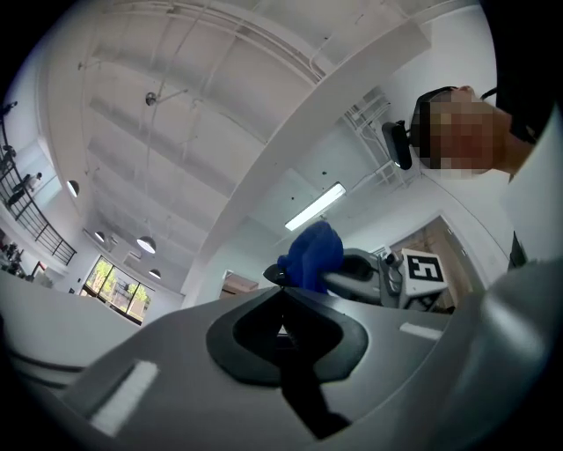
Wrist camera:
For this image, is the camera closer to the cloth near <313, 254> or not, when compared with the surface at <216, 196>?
yes
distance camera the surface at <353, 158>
around 2.19 m
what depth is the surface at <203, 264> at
around 2.09 m
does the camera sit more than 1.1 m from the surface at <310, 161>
yes
